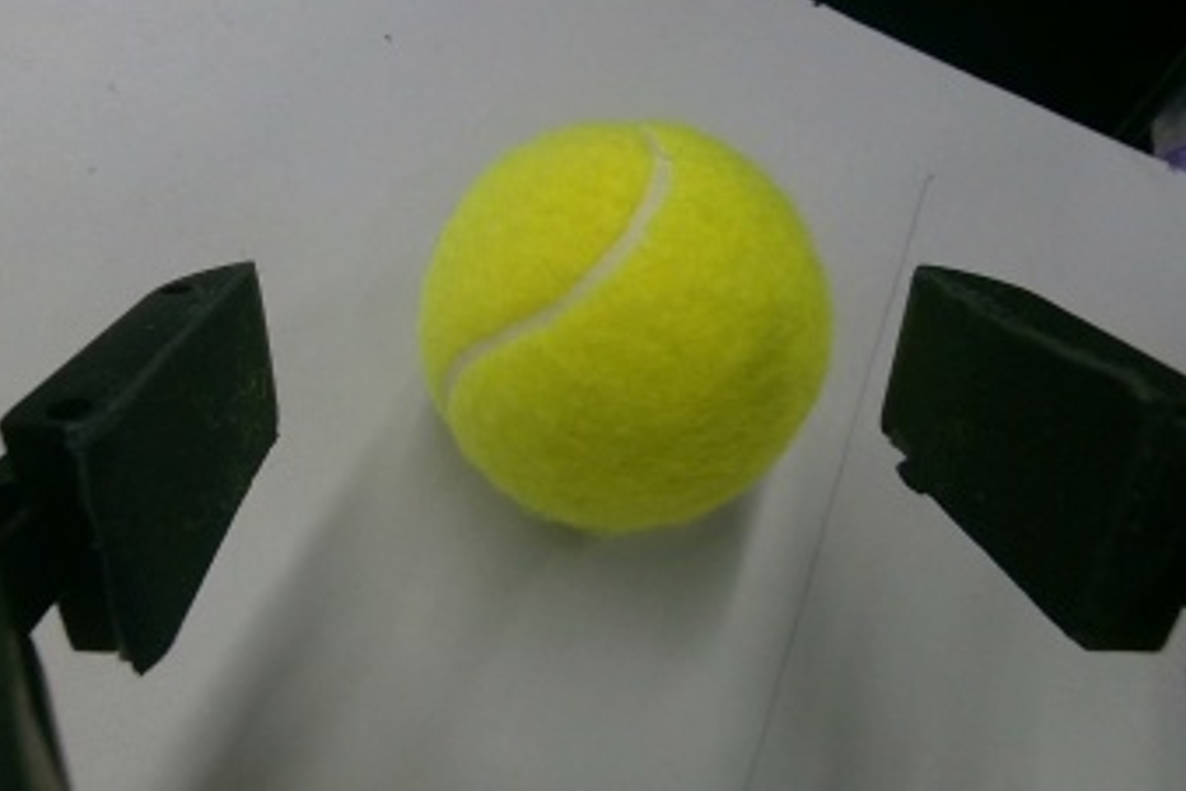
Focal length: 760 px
Question: Quick check: width of the ball? In mm, please. Number only.
Answer: 61

Question: please estimate depth for the ball
In mm, please. Number only.
Answer: 97

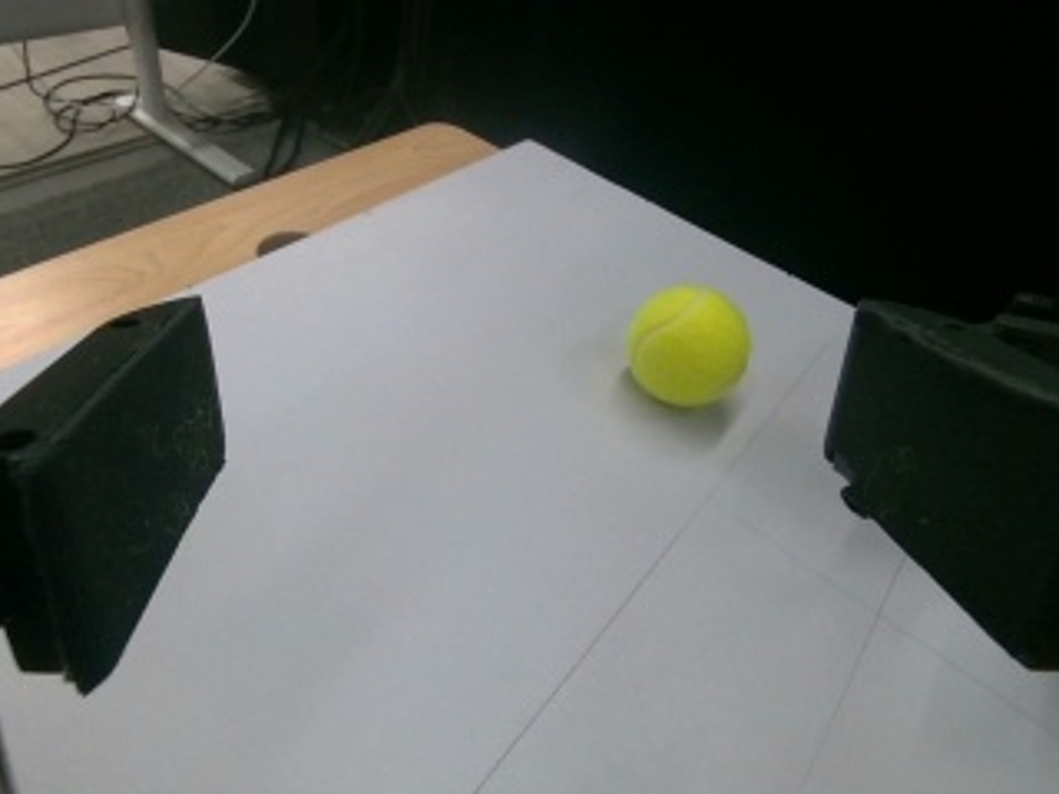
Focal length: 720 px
Question: please estimate depth for the ball
In mm, please. Number only.
Answer: 372

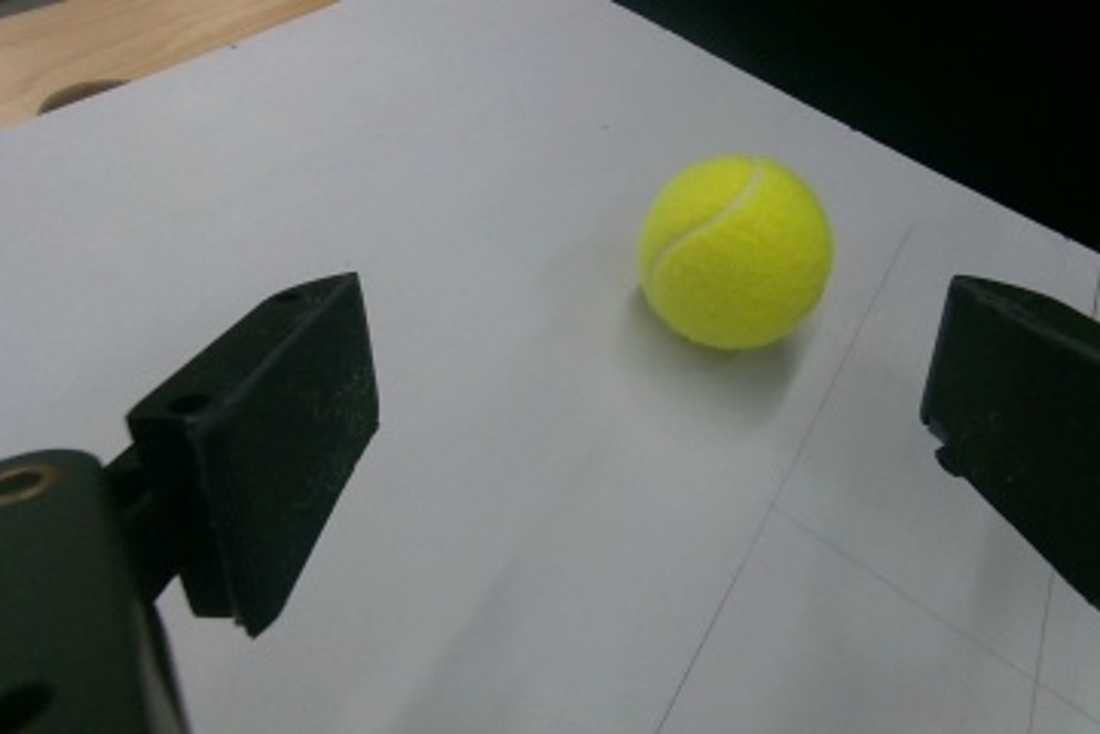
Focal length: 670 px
Question: please estimate depth for the ball
In mm, please. Number only.
Answer: 203

